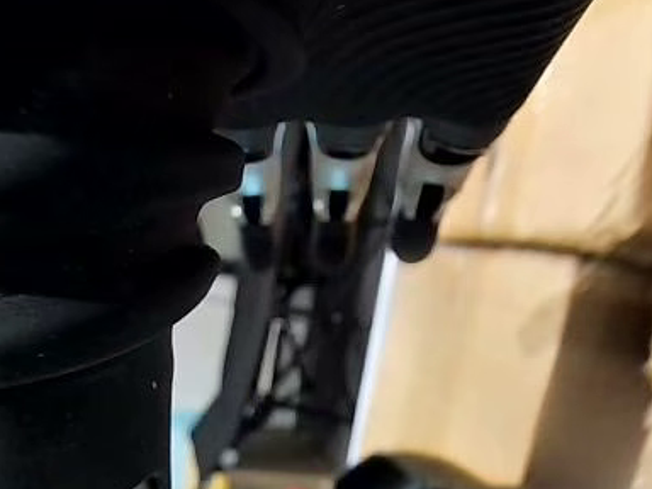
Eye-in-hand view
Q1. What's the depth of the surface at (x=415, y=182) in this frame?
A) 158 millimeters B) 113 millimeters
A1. A

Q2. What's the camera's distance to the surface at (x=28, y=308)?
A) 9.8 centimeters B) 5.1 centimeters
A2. B

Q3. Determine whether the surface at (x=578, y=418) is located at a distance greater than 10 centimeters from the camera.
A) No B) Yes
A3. B

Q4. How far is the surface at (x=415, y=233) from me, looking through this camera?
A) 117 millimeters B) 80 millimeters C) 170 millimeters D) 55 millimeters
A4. C

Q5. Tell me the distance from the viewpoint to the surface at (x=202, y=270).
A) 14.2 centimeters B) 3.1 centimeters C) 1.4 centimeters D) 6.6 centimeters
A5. D

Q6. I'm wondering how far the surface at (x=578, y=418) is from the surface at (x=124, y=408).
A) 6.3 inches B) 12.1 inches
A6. A

